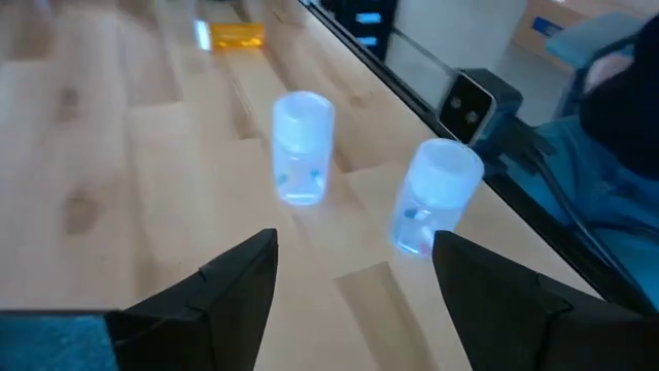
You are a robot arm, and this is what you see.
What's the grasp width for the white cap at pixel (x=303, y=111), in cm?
Just about 3.2 centimetres.
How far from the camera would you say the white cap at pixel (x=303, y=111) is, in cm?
About 17.3 centimetres from the camera.
